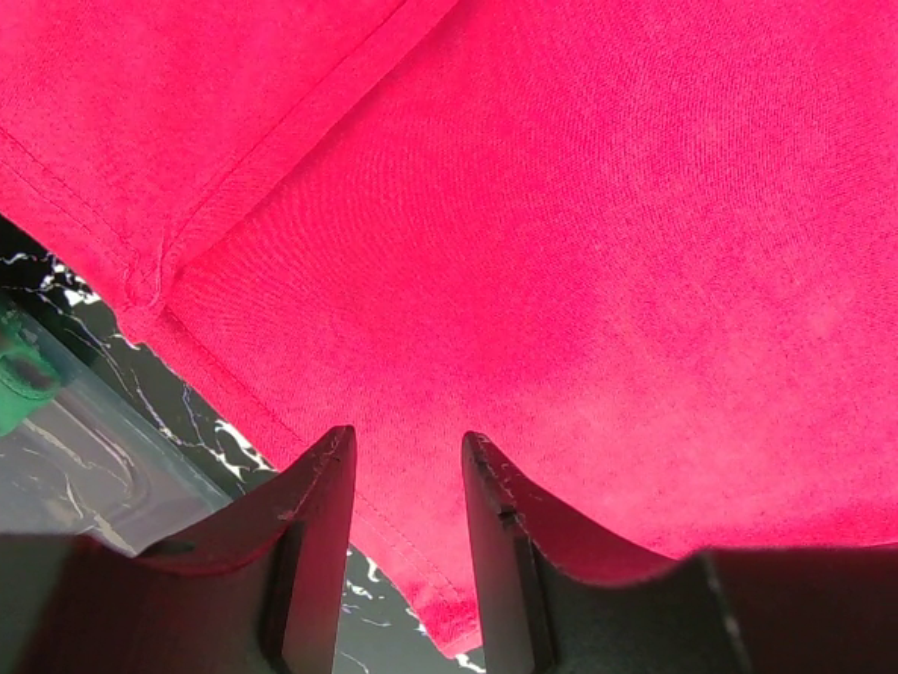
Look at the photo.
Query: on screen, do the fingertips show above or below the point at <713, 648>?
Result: Above
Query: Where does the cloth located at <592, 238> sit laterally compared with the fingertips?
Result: Right 43 millimeters
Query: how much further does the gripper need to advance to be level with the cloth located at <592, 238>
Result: 30 millimeters
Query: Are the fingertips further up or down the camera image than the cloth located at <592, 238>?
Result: Down
